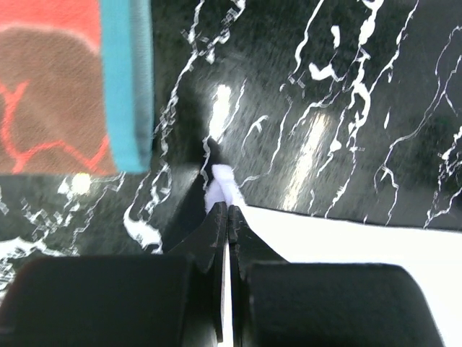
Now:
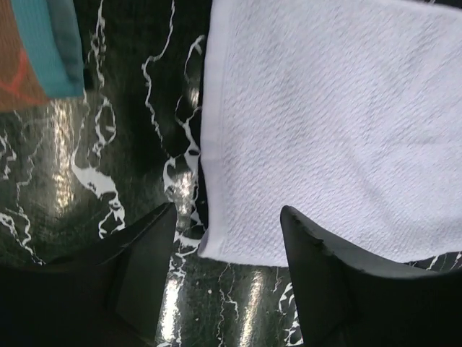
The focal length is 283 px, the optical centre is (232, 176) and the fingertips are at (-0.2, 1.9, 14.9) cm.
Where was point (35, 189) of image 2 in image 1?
[89, 236]
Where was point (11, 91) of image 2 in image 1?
[90, 165]
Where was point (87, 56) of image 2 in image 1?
[156, 128]
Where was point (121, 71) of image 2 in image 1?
[184, 142]
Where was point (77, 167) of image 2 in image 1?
[129, 220]
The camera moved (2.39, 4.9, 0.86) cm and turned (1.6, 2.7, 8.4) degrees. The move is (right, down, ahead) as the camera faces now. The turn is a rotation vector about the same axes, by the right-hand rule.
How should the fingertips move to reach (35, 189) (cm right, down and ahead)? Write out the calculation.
In image 1: (89, 236)
Lens distortion: small
Corrected for the turn = (89, 236) rotated by (-1.6, -2.7, -8.4) degrees = (82, 268)
Shift in y = 268 − 189 = 79 px
Pixels from centre = 268 − 176 = 92 px
Depth = (focal length × move down − pixels from centre × move ahead) / shift = (283 × 4.9 − 92 × 0.86) / 79 = (1386.7 − 79.12) / 79 = 1307.58 / 79 = 16.6 cm
Right of the camera = (x − centre x) × depth / focal length = (35 − 232) × 16.6 / 283 = -11.6 cm
Down from the camera = (y − centre y) × depth / focal length = (189 − 176) × 16.6 / 283 = 0.8 cm
Offset = (right, down, depth) − fingertips = (-11.6, 0.8, 16.6) − (-0.2, 1.9, 14.9) = (-11.4, -1.1, 1.7) cm
Between the fingers? no
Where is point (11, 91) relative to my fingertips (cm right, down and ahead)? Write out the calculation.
In image 1: (90, 165)
Lens distortion: small
Corrected for the turn = (90, 165) rotated by (-1.6, -2.7, -8.4) degrees = (73, 195)
Shift in y = 195 − 91 = 104 px
Pixels from centre = 195 − 176 = 19 px
Depth = (focal length × move down − pixels from centre × move ahead) / shift = (283 × 4.9 − 19 × 0.86) / 104 = (1386.7 − 16.34) / 104 = 1370.36 / 104 = 13.2 cm
Right of the camera = (x − centre x) × depth / focal length = (11 − 232) × 13.2 / 283 = -10.3 cm
Down from the camera = (y − centre y) × depth / focal length = (91 − 176) × 13.2 / 283 = -4.0 cm
Offset = (right, down, depth) − fingertips = (-10.3, -4.0, 13.2) − (-0.2, 1.9, 14.9) = (-10.1, -5.9, -1.7) cm
Between the fingers? no
